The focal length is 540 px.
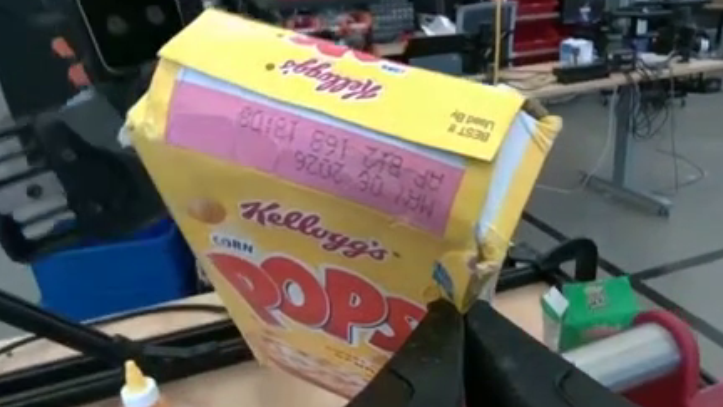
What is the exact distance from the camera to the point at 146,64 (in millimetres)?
274

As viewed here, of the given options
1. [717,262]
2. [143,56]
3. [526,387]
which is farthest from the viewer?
[717,262]

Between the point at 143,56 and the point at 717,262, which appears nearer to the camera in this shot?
the point at 143,56

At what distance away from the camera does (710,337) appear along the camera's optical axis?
1804 mm

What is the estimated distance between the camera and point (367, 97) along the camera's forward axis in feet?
0.339

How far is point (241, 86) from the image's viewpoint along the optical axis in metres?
0.109

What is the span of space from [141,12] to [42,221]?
4.16 inches

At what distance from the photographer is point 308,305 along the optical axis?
131 mm

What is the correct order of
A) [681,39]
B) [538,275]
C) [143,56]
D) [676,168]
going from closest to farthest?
1. [143,56]
2. [538,275]
3. [681,39]
4. [676,168]

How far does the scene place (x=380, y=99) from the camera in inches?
4.04

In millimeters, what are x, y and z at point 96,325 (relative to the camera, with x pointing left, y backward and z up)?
(352, -742, -164)

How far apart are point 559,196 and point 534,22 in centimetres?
192.6

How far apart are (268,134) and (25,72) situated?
4.621 metres

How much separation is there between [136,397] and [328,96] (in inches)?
16.82

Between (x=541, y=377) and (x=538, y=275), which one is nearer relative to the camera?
(x=541, y=377)

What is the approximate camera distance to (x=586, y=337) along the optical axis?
1.444 feet

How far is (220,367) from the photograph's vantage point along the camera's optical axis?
62.3 cm

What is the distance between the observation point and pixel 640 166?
3.438 m

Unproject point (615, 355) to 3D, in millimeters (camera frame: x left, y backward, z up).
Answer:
(-104, -210, -62)

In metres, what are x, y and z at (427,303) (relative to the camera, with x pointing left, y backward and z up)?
(-0.013, -0.101, -0.019)

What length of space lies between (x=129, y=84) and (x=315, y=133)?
7.82 inches

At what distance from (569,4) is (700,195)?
7.714ft

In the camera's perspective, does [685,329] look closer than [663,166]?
Yes
